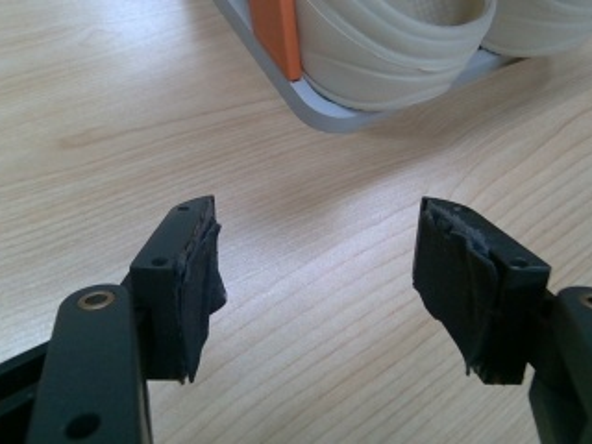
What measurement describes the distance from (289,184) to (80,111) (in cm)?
10.3

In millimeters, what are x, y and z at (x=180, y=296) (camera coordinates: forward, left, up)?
(72, 21, -14)

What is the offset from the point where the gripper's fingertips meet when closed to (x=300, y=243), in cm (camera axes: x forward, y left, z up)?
(6.6, 0.3, -0.7)

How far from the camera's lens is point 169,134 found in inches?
7.38

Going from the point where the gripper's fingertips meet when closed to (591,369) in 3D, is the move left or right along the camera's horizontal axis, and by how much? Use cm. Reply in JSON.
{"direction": "right", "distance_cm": 3.6}

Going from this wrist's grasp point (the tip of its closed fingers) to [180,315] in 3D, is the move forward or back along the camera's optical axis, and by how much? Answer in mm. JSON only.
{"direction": "back", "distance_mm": 40}

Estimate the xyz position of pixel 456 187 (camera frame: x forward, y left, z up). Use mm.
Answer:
(212, -83, 18)

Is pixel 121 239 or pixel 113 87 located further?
pixel 113 87

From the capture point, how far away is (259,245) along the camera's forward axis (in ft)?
0.569

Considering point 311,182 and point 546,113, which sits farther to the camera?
point 546,113

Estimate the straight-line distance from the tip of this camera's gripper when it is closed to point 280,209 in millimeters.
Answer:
73

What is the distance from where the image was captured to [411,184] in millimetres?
207

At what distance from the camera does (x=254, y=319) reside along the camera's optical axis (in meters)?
0.159

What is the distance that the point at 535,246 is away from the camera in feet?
0.678

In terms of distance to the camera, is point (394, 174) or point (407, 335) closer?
point (407, 335)

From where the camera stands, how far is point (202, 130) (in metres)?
0.193

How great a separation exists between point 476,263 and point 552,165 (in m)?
0.196

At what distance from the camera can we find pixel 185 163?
0.599 ft

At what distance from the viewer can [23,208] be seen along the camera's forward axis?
0.157 meters

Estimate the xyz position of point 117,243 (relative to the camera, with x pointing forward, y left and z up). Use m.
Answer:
(0.160, 0.073, -0.009)

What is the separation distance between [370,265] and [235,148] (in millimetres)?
84

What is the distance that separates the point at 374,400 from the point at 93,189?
14.4cm

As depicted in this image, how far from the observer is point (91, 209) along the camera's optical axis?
0.535 feet

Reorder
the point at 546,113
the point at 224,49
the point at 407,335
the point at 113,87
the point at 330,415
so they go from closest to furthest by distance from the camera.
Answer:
the point at 330,415, the point at 407,335, the point at 113,87, the point at 224,49, the point at 546,113

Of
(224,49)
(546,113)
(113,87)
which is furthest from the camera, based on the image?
(546,113)

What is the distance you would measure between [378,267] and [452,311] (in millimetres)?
94
